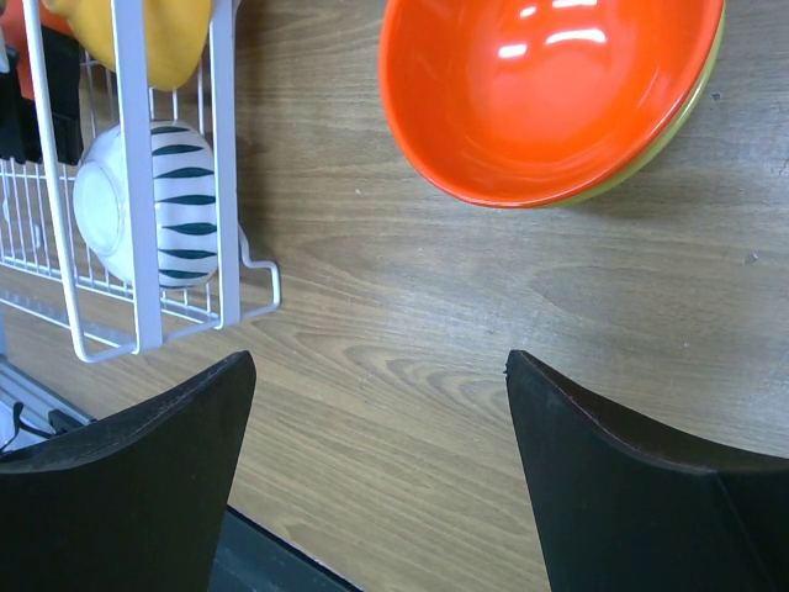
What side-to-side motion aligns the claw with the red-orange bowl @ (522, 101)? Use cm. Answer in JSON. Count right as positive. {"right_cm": 5.4}
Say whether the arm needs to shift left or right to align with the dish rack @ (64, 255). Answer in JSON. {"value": "left"}
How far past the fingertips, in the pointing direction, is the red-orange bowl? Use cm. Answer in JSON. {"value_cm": 9.5}
